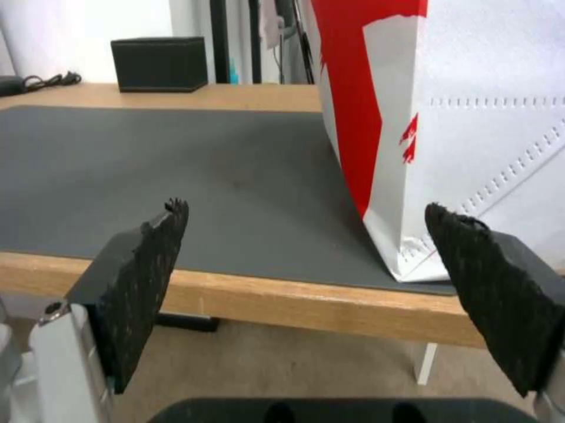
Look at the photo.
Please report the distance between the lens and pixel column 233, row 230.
28.0 centimeters
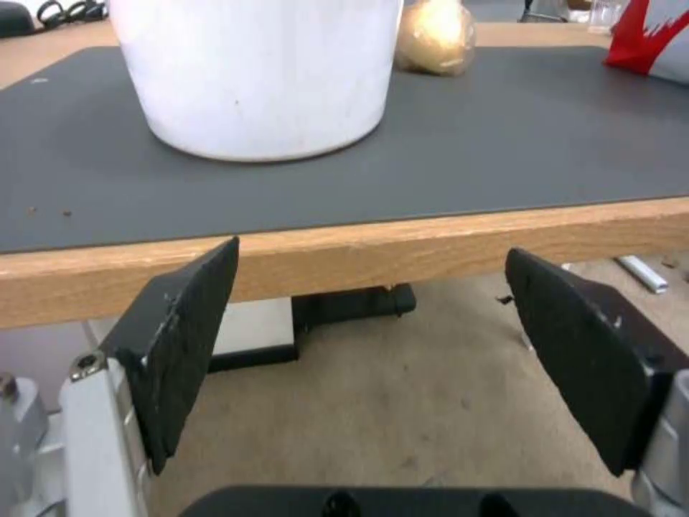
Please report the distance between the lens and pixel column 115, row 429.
6.6 centimeters
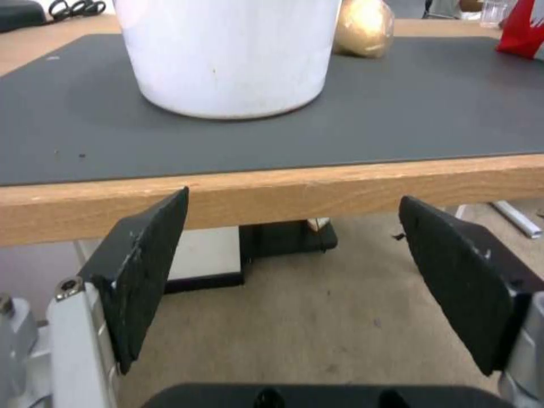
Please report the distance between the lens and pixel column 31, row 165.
18.1 centimeters
